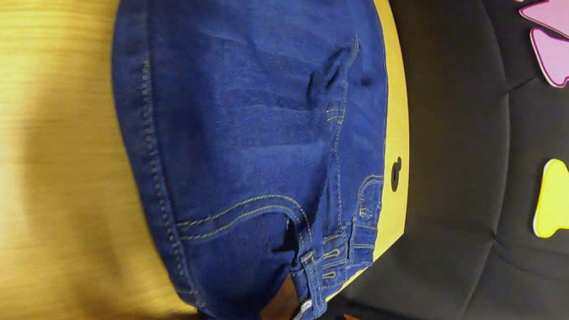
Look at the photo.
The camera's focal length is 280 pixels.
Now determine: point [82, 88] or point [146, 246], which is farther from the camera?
point [146, 246]
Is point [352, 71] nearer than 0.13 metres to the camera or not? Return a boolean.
false
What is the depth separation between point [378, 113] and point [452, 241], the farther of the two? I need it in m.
0.144
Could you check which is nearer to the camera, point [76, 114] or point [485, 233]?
point [76, 114]
